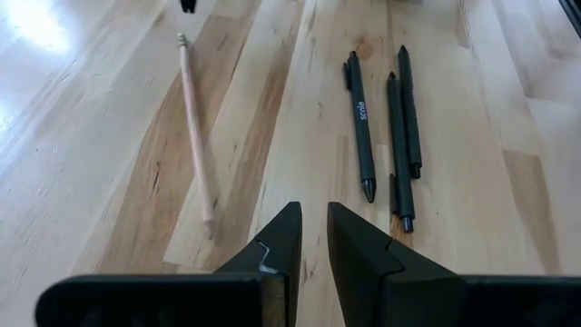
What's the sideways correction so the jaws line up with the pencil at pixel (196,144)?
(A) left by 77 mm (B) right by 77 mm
(A) left by 77 mm
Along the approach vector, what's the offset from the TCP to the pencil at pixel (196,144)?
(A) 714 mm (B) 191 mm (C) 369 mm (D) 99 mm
(D) 99 mm
